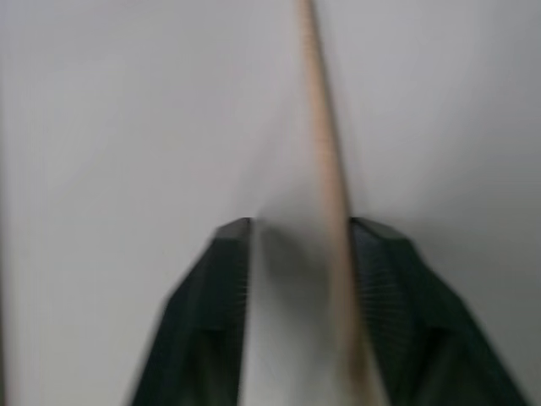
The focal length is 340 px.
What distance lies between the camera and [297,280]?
0.097m

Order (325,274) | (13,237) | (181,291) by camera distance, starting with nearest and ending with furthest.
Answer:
(181,291) < (325,274) < (13,237)

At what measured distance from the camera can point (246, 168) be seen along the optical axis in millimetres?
113

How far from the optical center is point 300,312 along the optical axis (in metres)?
0.092

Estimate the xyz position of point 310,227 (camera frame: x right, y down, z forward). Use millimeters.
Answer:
(12, 7, 102)

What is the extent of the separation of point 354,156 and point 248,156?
0.115 ft

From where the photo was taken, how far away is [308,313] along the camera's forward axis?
0.092 metres

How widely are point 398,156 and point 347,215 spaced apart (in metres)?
0.025

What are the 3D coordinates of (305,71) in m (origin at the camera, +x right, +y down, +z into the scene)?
(0.013, -0.046, 0.118)

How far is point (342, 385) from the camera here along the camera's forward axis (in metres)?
0.082

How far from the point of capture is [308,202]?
0.105 metres

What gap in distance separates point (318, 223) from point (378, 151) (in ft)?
0.100

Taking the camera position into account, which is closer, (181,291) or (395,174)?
(181,291)

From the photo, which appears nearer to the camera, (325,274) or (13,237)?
(325,274)

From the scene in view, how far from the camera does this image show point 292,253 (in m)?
0.100

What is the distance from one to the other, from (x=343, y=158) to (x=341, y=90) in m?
0.026

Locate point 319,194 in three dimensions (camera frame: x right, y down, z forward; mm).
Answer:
(16, -3, 105)

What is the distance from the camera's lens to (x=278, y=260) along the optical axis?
100 millimetres

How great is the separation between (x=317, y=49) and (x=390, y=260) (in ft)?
0.268

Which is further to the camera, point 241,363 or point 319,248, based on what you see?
point 319,248

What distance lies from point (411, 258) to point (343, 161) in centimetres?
4.2

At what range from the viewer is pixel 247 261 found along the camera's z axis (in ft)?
0.304

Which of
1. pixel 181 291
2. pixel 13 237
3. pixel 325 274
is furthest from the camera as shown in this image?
pixel 13 237
